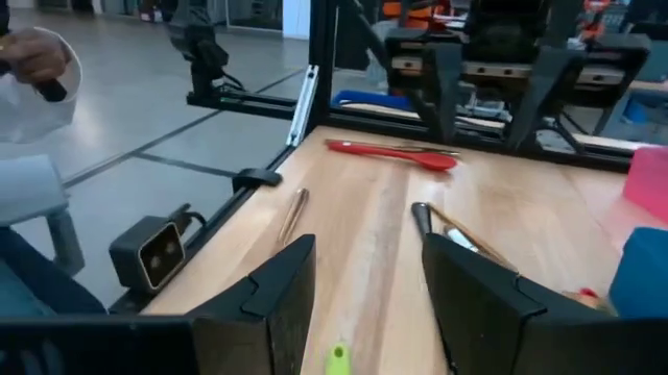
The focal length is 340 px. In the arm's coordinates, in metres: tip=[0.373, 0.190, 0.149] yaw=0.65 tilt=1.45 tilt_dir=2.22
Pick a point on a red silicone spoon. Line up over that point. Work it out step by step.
Red silicone spoon: at (391, 152)
Where the gripper would land: below the picture
Error right in the picture ≈ 0.081 m
Error up in the picture ≈ 0.409 m
Picture right, in the arm's axes = (cos(yaw), sin(yaw)) = (cos(0.65), sin(0.65)) = (0.796, 0.605)
Picture up, in the arm's axes = (-sin(yaw), cos(yaw)) = (-0.605, 0.796)
Move = error right · picture right + error up · picture up = 0.081 · (0.796, 0.605) + 0.409 · (-0.605, 0.796) = (-0.183, 0.375) m
Goal = tip + move = (0.373, 0.190) + (-0.183, 0.375) = (0.190, 0.565) m
Distance to move = √((-0.183)² + 0.375²) = 0.417 m
Already lined up (within 0.02 m)? 0.417 ≥ 0.02, so no
